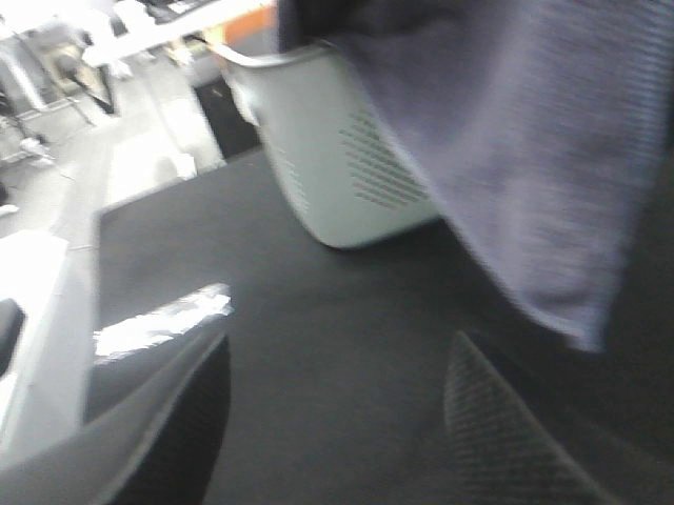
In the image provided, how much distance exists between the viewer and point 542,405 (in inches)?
3.38

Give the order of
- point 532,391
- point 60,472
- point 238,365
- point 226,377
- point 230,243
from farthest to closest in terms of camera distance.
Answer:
point 230,243 → point 238,365 → point 226,377 → point 532,391 → point 60,472

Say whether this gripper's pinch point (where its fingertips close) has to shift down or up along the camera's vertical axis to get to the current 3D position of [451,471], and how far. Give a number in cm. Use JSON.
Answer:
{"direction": "down", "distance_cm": 8.7}

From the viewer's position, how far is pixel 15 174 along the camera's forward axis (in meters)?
2.57

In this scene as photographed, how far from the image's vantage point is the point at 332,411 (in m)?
0.31

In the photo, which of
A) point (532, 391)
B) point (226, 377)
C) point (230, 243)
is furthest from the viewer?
point (230, 243)

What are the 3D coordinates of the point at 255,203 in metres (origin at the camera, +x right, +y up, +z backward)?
(-0.078, 0.029, -0.498)

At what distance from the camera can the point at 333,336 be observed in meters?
0.35

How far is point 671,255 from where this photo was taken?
32.2cm

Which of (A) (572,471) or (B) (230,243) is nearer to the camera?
(A) (572,471)

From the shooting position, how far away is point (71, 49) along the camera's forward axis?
8.076 ft

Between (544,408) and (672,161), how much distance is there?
370 mm

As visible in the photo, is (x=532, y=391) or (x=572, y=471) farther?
(x=532, y=391)

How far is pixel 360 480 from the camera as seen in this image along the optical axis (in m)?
0.27

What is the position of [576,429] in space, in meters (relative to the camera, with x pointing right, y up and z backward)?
(0.035, -0.029, -0.079)

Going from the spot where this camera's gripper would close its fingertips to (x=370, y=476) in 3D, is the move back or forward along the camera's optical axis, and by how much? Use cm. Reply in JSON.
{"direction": "forward", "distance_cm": 15.4}

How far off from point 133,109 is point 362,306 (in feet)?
8.89

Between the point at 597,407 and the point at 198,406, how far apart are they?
0.24 metres

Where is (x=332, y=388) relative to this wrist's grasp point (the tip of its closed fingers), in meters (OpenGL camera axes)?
(-0.003, -0.062, -0.197)

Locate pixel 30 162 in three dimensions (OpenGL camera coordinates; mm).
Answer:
(-1503, 352, -2603)

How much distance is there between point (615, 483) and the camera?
6.4 cm

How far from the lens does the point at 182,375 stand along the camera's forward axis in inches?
3.70

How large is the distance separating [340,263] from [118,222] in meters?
0.27

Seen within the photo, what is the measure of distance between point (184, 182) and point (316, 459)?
364mm

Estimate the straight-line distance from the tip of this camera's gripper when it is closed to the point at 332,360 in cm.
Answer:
21.8

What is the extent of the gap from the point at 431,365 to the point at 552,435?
9.47 inches

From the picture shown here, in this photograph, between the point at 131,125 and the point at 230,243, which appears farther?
the point at 131,125
